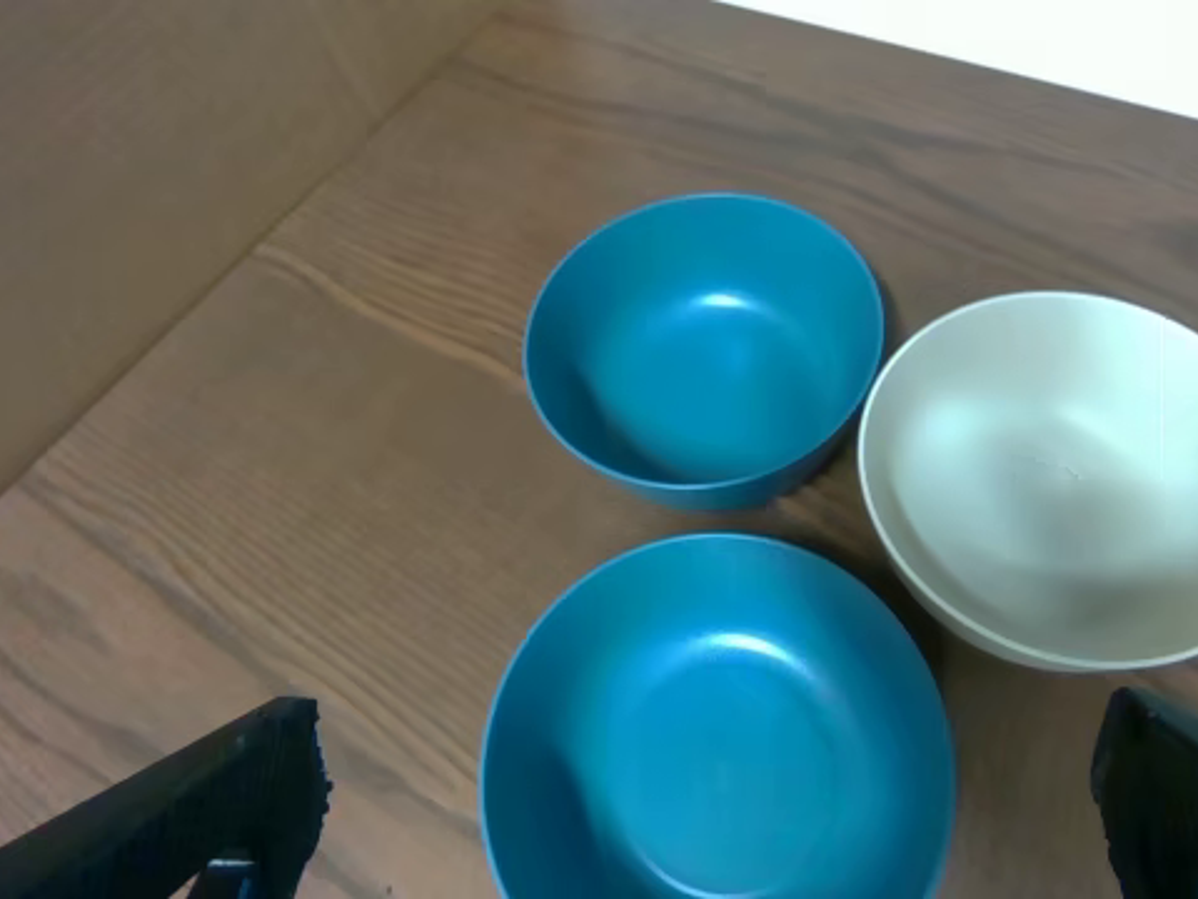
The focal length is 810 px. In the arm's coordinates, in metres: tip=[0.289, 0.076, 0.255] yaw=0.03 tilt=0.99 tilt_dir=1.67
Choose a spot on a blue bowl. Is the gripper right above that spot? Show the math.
Blue bowl: at (717, 752)
Where the gripper would land: (752, 866)
Offset right in the image: about -0.013 m
Offset up in the image: about 0.042 m
Image right, in the arm's axes = (cos(yaw), sin(yaw)) = (cos(0.03), sin(0.03)) = (1.000, 0.030)
Image up, in the arm's axes = (-sin(yaw), cos(yaw)) = (-0.030, 1.000)
Move = offset right * image right + offset up * image up = -0.013 * (1.000, 0.030) + 0.042 * (-0.030, 1.000) = (-0.014, 0.042) m
Goal = tip + move = (0.289, 0.076) + (-0.014, 0.042) = (0.275, 0.118) m
Distance to move = sqrt((-0.014)^2 + 0.042^2) = 0.044 m
Lined up (within 0.02 m)? 0.044 >= 0.02, so no
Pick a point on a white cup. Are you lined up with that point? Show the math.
White cup: at (1081, 463)
Where the gripper would land: (752, 866)
Offset right in the image: about 0.163 m
Offset up in the image: about 0.173 m
Image right, in the arm's axes = (cos(yaw), sin(yaw)) = (cos(0.03), sin(0.03)) = (1.000, 0.030)
Image up, in the arm's axes = (-sin(yaw), cos(yaw)) = (-0.030, 1.000)
Move = offset right * image right + offset up * image up = 0.163 * (1.000, 0.030) + 0.173 * (-0.030, 1.000) = (0.158, 0.178) m
Goal = tip + move = (0.289, 0.076) + (0.158, 0.178) = (0.447, 0.254) m
Distance to move = sqrt(0.158^2 + 0.178^2) = 0.238 m
Lined up (within 0.02 m)? 0.238 >= 0.02, so no
